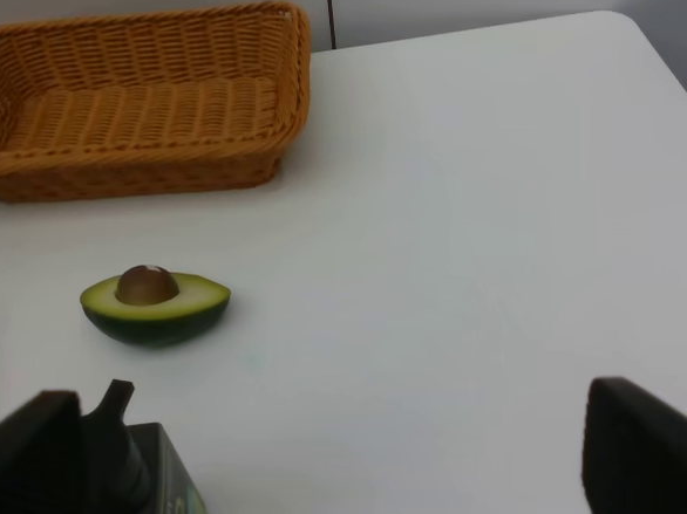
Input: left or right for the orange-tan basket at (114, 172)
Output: left
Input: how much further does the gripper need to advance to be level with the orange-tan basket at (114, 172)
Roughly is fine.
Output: 16 in
